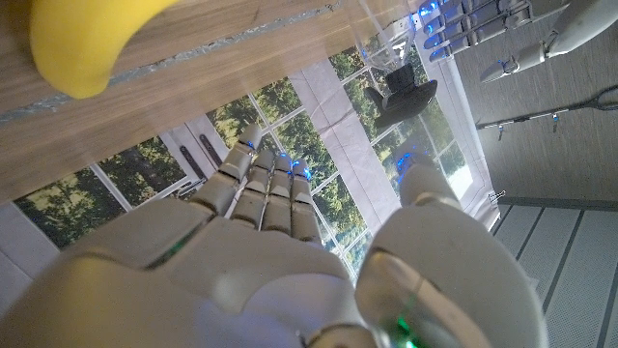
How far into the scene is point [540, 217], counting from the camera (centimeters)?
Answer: Approximately 156.1 cm.
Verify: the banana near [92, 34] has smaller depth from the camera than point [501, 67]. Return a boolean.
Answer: true
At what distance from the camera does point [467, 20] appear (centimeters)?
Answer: About 30.5 cm from the camera.
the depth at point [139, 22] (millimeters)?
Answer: Its depth is about 123 mm.
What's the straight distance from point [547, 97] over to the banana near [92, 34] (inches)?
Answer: It comes to 79.8 in.
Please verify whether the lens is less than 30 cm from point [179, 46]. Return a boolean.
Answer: true
